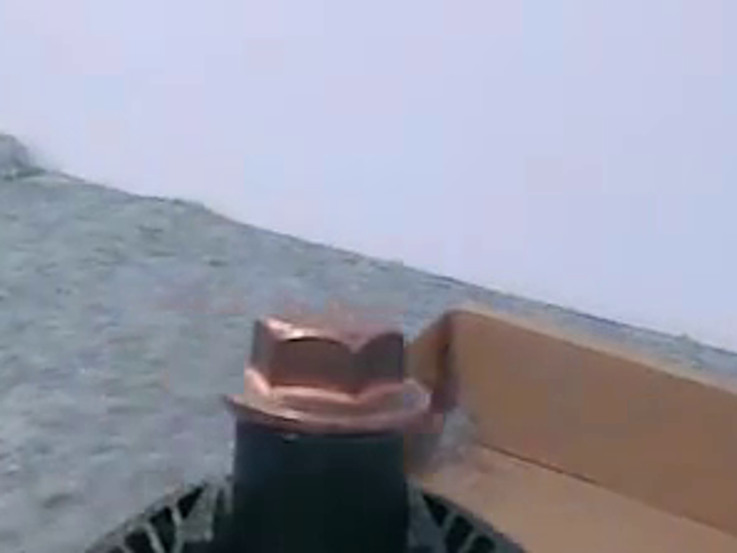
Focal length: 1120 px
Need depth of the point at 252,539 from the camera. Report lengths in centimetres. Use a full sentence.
From the lens, the point at 252,539 is about 11.5 centimetres away.
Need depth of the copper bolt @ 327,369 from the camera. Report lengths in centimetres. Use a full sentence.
From the lens, the copper bolt @ 327,369 is about 11.2 centimetres away.
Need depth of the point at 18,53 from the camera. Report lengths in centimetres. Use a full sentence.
From the lens, the point at 18,53 is about 54.2 centimetres away.
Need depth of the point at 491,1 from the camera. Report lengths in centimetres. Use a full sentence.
From the lens, the point at 491,1 is about 44.3 centimetres away.
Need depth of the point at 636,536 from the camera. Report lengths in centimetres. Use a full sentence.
From the lens, the point at 636,536 is about 29.6 centimetres away.
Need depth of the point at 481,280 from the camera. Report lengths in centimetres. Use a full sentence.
From the lens, the point at 481,280 is about 47.5 centimetres away.
